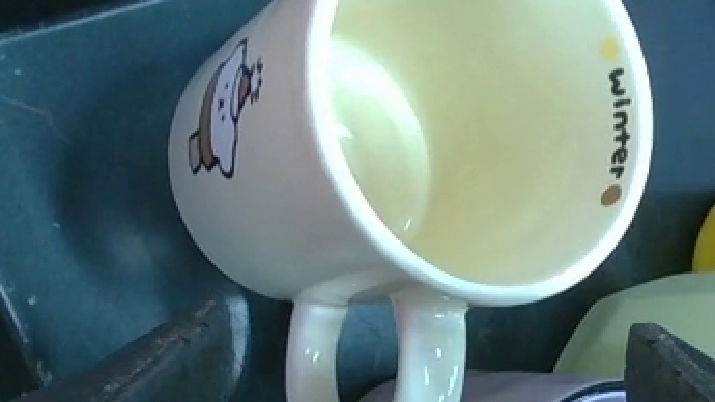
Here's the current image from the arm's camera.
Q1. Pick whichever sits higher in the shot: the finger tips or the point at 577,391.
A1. the finger tips

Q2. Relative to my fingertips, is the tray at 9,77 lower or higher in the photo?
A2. higher

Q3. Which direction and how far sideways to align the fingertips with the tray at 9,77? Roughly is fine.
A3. left: 10 centimeters

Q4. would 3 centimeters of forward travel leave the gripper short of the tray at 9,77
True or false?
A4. true

